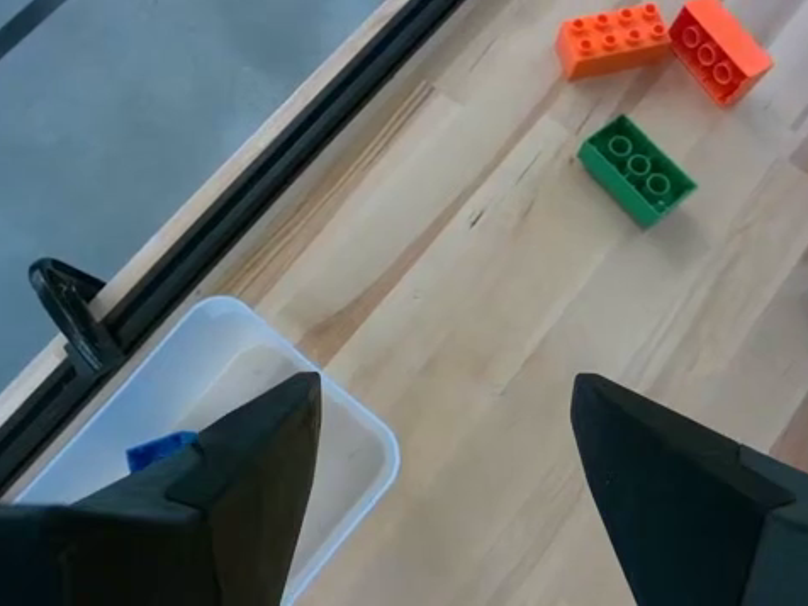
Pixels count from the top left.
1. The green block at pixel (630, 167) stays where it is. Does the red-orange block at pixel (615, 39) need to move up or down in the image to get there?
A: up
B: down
B
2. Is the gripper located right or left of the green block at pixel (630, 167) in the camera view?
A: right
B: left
B
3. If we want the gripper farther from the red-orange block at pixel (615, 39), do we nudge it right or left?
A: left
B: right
A
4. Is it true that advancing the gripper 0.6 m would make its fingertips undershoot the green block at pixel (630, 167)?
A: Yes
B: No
B
